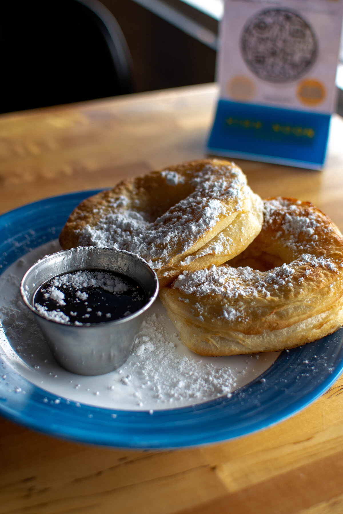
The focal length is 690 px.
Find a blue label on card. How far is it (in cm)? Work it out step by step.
Location: (270, 133)
Endpoints: (212, 127), (326, 141)
Apparent size = √((326 − 212)² + (141 − 127)²) = 115 px
Physical size ≈ 8.7 cm
Depth = focal length × physical size ÷ apparent size = 690 × 8.7 ÷ 115 = 52.2 cm
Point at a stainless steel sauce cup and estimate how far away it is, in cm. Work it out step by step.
Location: (97, 336)
Endpoints: (88, 246), (93, 374)
Apparent size = √((93 − 88)² + (374 − 246)²) = 128 px
Physical size ≈ 5.8 cm
Depth = focal length × physical size ÷ apparent size = 690 × 5.8 ÷ 128 = 31.3 cm
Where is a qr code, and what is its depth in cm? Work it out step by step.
Location: (278, 45)
Endpoints: (244, 26), (312, 64)
Apparent size = √((312 − 244)² + (64 − 26)²) = 78 px
Physical size ≈ 5.6 cm
Depth = focal length × physical size ÷ apparent size = 690 × 5.6 ÷ 78 = 49.5 cm
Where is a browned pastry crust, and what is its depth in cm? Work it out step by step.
Location: (172, 216)
Endpoints: (63, 228), (261, 208)
Apparent size = √((261 − 63)² + (228 − 208)²) = 199 px
Physical size ≈ 10.4 cm
Depth = focal length × physical size ÷ apparent size = 690 × 10.4 ÷ 199 = 36.1 cm
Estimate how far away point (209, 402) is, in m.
0.303
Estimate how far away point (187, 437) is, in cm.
28.2
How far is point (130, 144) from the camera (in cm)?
54.3
